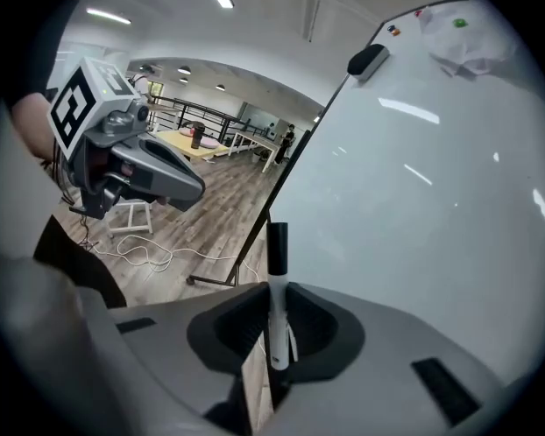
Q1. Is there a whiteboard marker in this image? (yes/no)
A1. Yes

